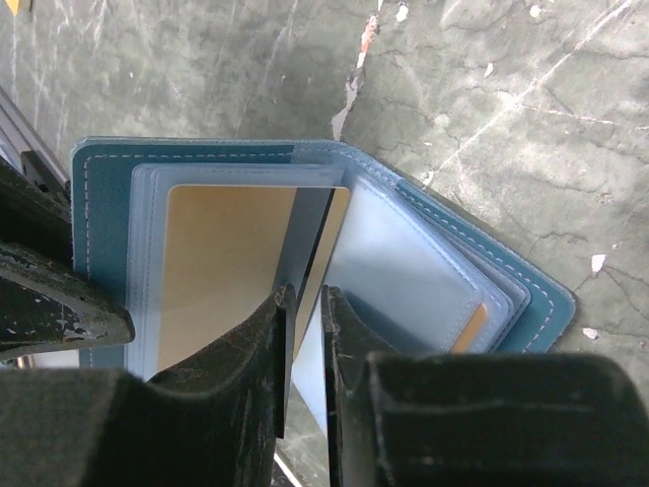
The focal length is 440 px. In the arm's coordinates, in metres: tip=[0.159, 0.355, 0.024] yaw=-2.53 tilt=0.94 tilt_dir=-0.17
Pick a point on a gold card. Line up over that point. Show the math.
Gold card: at (216, 259)
Going straight down, the gripper lands at: (310, 295)
Gap right in the picture ≈ -0.005 m
Gap up in the picture ≈ 0.018 m
Picture right, in the arm's axes = (cos(yaw), sin(yaw)) = (cos(-2.53), sin(-2.53)) = (-0.819, -0.574)
Picture up, in the arm's axes = (-sin(yaw), cos(yaw)) = (0.574, -0.819)
Move = gap right * picture right + gap up * picture up = -0.005 * (-0.819, -0.574) + 0.018 * (0.574, -0.819) = (0.014, -0.012) m
New position = tip + move = (0.159, 0.355) + (0.014, -0.012) = (0.173, 0.343) m
Distance to move = sqrt(0.014^2 + (-0.012)^2) = 0.018 m
Lined up to begin with (within 0.02 m)? 0.018 < 0.02, so yes
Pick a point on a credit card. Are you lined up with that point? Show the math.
Credit card: at (311, 238)
Going straight down, the gripper lands at: (310, 295)
Gap right in the picture ≈ 0.005 m
Gap up in the picture ≈ 0.021 m
Picture right, in the arm's axes = (cos(yaw), sin(yaw)) = (cos(-2.53), sin(-2.53)) = (-0.819, -0.574)
Picture up, in the arm's axes = (-sin(yaw), cos(yaw)) = (0.574, -0.819)
Move = gap right * picture right + gap up * picture up = 0.005 * (-0.819, -0.574) + 0.021 * (0.574, -0.819) = (0.008, -0.020) m
New position = tip + move = (0.159, 0.355) + (0.008, -0.020) = (0.167, 0.335) m
Distance to move = sqrt(0.008^2 + (-0.020)^2) = 0.022 m
Lined up (within 0.02 m)? 0.022 >= 0.02, so no
